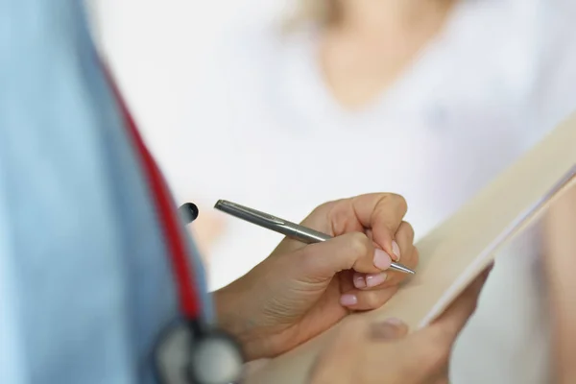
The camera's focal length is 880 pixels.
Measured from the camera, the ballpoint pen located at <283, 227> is 54 centimetres away.
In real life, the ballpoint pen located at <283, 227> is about 13 centimetres long.
